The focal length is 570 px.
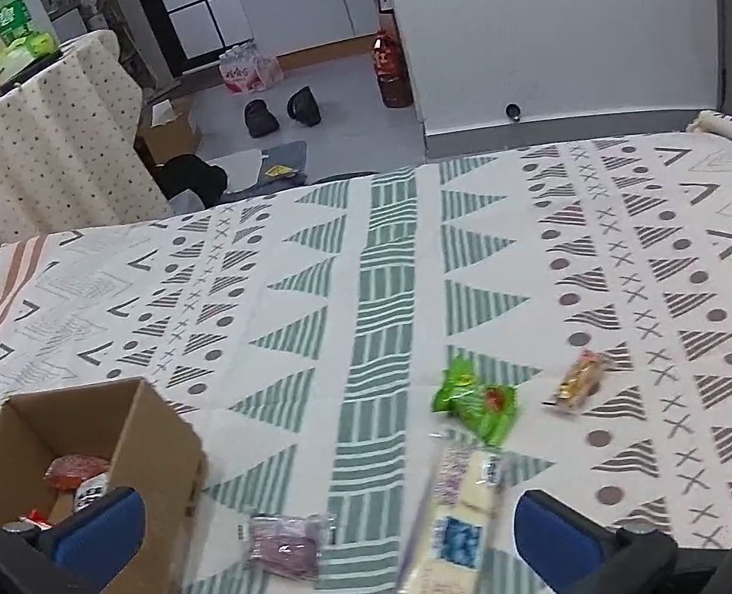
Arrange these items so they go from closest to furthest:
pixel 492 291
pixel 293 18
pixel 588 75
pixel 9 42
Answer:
pixel 492 291
pixel 9 42
pixel 588 75
pixel 293 18

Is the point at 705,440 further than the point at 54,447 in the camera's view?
No

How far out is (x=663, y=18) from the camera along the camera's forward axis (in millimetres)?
1314

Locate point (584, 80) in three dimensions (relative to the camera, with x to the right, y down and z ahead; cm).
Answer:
(62.8, -62.7, 148.5)

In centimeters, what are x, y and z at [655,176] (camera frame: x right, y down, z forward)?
(31.2, -13.5, 55.6)

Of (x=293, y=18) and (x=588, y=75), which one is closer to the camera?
(x=588, y=75)

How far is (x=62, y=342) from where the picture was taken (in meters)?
0.624

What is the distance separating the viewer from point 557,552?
0.100 meters

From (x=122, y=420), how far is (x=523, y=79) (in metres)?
1.479

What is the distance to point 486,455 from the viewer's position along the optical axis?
344 millimetres

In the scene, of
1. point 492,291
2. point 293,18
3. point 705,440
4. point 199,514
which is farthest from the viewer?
point 293,18

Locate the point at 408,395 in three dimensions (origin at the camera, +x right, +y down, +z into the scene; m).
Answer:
(0.032, 0.073, 0.426)

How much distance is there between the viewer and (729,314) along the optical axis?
1.312 ft

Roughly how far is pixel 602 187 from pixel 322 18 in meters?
2.385

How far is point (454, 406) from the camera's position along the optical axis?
39.1 centimetres

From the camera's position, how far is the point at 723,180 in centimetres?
51.9

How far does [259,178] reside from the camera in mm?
1828

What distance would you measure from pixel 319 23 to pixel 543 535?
111.89 inches

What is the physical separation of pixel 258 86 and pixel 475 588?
2.583 m

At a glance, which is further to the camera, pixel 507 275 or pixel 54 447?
pixel 507 275

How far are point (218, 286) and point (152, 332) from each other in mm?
88

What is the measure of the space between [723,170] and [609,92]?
1113mm

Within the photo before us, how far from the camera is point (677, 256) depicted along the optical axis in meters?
0.464
